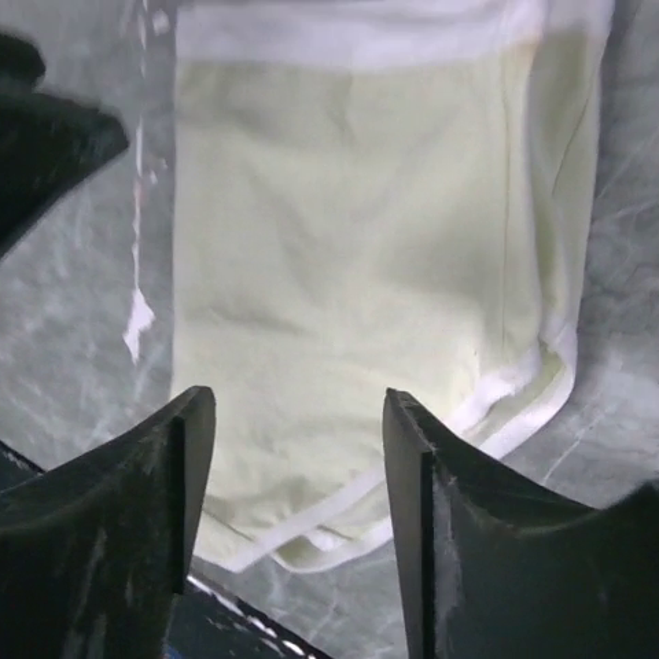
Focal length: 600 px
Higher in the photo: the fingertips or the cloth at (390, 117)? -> the cloth at (390, 117)
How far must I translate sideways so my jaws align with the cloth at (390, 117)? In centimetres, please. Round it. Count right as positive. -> 3
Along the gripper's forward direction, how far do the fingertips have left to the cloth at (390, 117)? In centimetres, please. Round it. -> 9
